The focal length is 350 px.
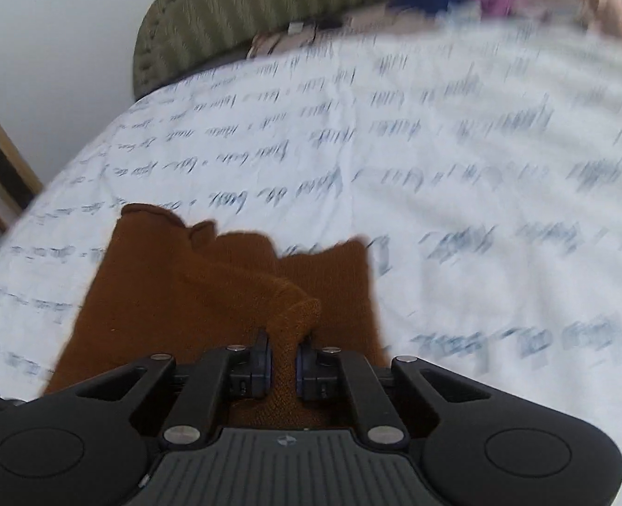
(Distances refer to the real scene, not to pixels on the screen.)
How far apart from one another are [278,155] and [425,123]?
0.456ft

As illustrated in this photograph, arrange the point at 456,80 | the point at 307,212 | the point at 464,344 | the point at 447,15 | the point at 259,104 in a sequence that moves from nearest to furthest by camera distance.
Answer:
the point at 464,344, the point at 307,212, the point at 456,80, the point at 259,104, the point at 447,15

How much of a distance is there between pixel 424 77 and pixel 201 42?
890mm

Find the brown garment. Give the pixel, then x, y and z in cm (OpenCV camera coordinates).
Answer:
(196,295), at (-6.0, 2.2, 17.5)

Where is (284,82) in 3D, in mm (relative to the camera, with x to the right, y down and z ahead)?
(-33, -229, 425)

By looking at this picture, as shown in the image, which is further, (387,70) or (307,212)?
(387,70)

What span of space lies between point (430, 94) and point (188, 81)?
453 millimetres

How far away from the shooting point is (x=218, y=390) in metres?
0.074

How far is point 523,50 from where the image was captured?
32.1 cm

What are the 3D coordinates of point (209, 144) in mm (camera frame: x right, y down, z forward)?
(-115, -125, 373)

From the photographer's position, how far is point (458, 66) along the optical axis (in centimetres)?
33.0

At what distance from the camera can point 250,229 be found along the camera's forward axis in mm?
259

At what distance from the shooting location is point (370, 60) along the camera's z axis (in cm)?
38.0

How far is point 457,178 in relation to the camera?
9.10 inches

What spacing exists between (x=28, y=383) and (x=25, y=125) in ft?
3.619

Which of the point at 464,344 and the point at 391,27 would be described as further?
the point at 391,27

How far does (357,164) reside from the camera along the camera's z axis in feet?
0.895

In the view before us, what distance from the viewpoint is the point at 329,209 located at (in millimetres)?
249
